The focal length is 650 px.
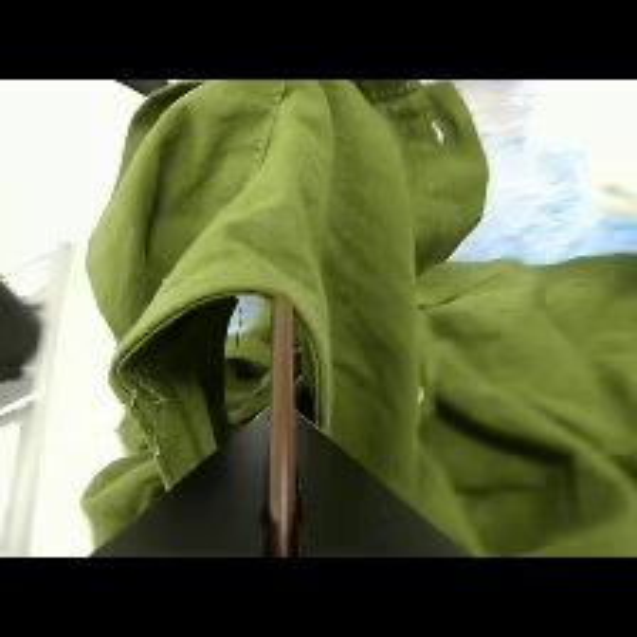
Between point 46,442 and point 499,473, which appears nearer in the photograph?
point 499,473

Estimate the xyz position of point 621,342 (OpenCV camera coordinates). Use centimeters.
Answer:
(20.6, -0.6, 39.2)

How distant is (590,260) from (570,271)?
1.5cm

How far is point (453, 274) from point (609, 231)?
11.1 cm

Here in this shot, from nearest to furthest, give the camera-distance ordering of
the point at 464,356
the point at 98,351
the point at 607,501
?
1. the point at 607,501
2. the point at 464,356
3. the point at 98,351

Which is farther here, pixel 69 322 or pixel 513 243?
pixel 69 322

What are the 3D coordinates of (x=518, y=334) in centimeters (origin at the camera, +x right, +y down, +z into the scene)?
(16.0, -1.3, 43.0)

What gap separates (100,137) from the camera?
100.7 centimetres

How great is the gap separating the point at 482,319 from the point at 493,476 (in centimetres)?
12.7

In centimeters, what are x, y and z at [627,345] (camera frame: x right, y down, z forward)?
(20.8, -0.5, 38.8)

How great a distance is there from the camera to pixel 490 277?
0.489 meters

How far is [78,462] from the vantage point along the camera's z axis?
539 millimetres

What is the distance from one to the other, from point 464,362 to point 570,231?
140 mm

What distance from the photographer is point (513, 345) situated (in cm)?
42.6

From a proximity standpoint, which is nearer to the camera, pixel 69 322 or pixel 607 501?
pixel 607 501

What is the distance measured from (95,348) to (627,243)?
47.1 centimetres

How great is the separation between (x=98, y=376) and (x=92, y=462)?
0.107m

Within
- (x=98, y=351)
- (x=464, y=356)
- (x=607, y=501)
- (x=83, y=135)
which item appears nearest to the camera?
(x=607, y=501)

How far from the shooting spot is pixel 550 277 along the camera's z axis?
1.515ft

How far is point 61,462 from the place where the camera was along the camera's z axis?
1.799ft

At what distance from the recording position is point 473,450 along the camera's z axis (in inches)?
15.16

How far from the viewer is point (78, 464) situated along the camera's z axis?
0.536 metres

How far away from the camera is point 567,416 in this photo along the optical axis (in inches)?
14.35
